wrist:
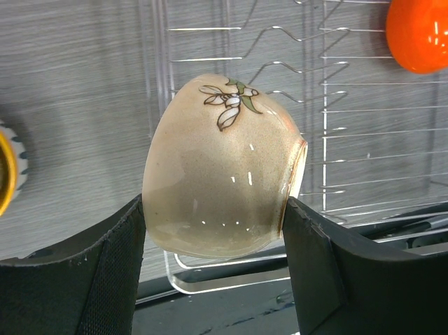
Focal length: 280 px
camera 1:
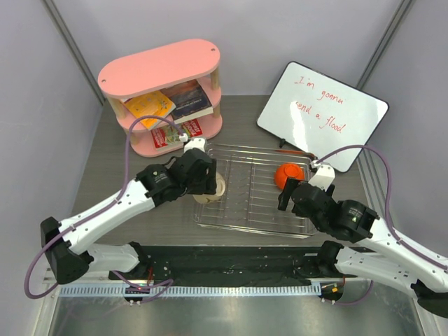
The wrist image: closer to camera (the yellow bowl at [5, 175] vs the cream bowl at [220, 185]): The cream bowl
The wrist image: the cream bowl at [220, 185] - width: 8 centimeters
